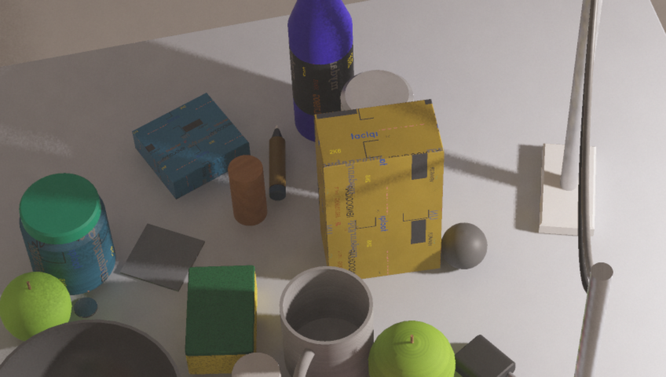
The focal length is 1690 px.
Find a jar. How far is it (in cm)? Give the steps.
Position in the image: (67, 232)
Opposite edges: (52, 174), (79, 293)
Size in the image = sqrt((79 - 52)**2 + (293 - 174)**2) = 122 px
Physical size ~ 11.3 cm
Distance = focal length * physical size / size in the image = 1690 * 11.3 / 122 = 156.5 cm
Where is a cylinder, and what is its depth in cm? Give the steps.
Position in the image: (247, 190)
Opposite edges: (231, 192), (264, 188)
Size in the image = sqrt((264 - 231)**2 + (192 - 188)**2) = 33 px
Physical size ~ 3.1 cm
Distance = focal length * physical size / size in the image = 1690 * 3.1 / 33 = 158.8 cm
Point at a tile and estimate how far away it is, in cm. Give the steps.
Position in the image: (162, 257)
Opposite edges: (133, 248), (192, 266)
Size in the image = sqrt((192 - 133)**2 + (266 - 248)**2) = 62 px
Physical size ~ 5.9 cm
Distance = focal length * physical size / size in the image = 1690 * 5.9 / 62 = 160.8 cm
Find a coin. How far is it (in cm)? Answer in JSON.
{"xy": [85, 307], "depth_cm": 153.7}
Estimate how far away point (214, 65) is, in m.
1.715
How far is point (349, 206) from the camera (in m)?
1.459
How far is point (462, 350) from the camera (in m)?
1.477
